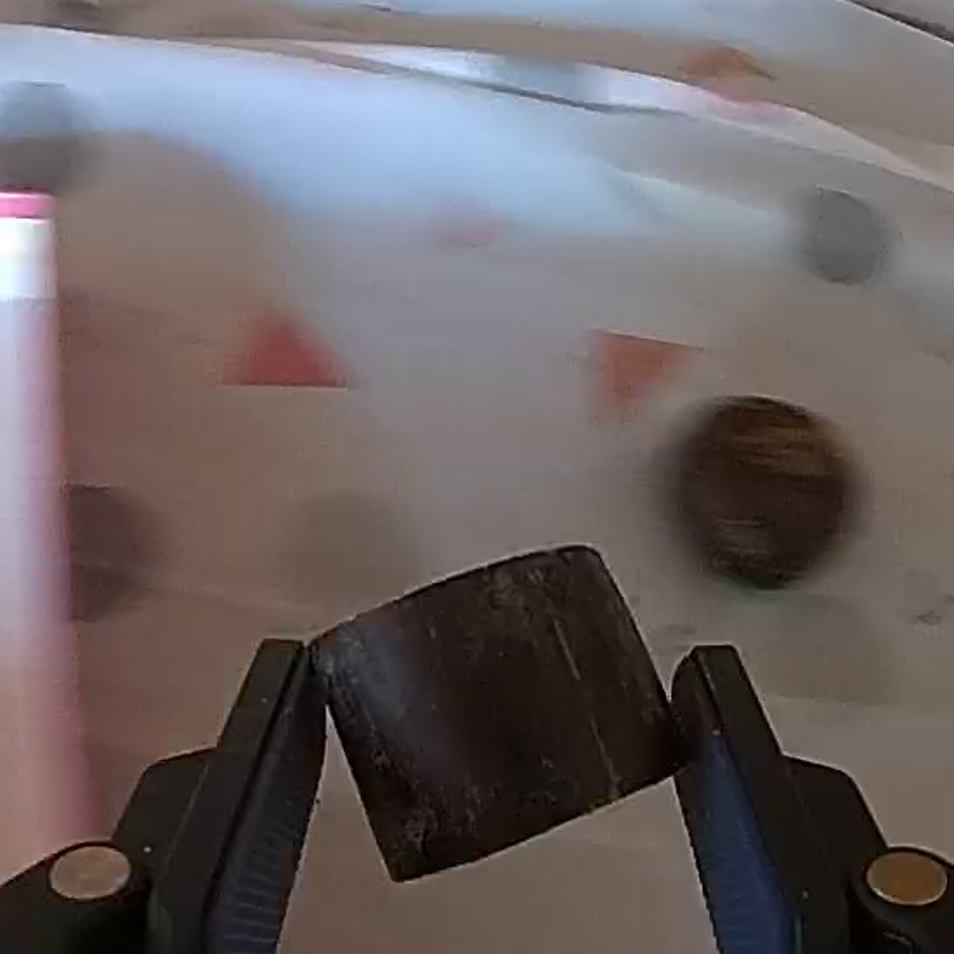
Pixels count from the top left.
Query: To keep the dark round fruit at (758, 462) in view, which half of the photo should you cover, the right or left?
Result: Left.
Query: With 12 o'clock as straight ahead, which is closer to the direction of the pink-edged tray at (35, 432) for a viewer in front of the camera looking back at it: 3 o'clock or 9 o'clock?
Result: 3 o'clock.
